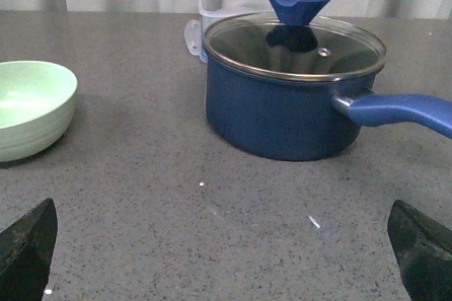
To drop the green bowl at pixel (2, 111) out of the shot soonest, which way should the camera pan, left or right?
=> right
From the camera's view, which side of the gripper, left or right, is opposite the side the dark blue saucepan is on?
=> left
To close the sideways distance to the dark blue saucepan, should the arm shift left or right as seen by the wrist camera?
=> right
Suppose a camera move to centre the green bowl at pixel (2, 111) is too large. Which side of centre will the green bowl at pixel (2, 111) end up on, right or left?
=> right
